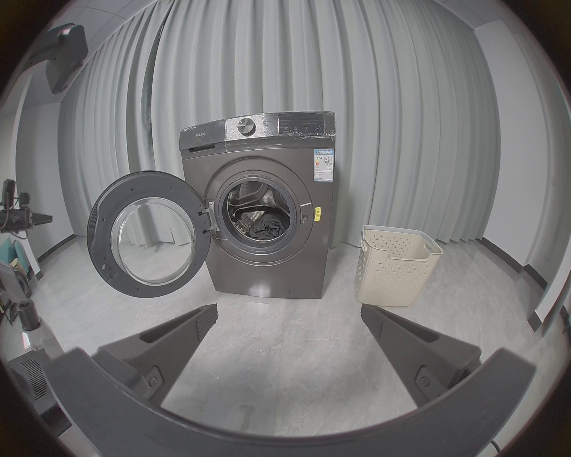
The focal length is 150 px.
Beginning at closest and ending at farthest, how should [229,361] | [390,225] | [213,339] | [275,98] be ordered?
[229,361]
[213,339]
[275,98]
[390,225]

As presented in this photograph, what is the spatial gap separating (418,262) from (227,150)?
90.7cm

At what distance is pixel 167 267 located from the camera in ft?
3.312

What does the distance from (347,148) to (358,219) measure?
0.544 metres

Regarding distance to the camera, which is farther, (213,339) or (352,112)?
(352,112)

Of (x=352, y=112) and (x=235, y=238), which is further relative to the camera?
(x=352, y=112)

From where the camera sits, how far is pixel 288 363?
18.84 inches

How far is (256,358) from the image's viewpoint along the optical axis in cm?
49.9

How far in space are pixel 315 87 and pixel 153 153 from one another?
4.448 ft

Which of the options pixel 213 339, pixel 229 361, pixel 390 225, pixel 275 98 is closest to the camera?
pixel 229 361

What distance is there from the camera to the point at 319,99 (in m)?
0.834

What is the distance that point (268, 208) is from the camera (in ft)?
2.856

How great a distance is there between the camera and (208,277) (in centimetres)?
94.5

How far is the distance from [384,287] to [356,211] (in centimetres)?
65.9

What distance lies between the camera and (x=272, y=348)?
1.763 ft

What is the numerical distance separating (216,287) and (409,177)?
1538 millimetres

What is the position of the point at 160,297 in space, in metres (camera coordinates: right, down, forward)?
(-0.772, 0.430, 0.742)

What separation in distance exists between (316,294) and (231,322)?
44.6 centimetres

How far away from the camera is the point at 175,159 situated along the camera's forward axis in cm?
100.2

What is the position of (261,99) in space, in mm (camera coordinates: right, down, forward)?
(-167, -884, 869)

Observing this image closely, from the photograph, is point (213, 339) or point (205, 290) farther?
point (205, 290)

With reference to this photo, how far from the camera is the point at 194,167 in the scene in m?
0.535

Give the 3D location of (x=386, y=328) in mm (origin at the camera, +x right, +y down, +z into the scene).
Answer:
(56, 56, 67)
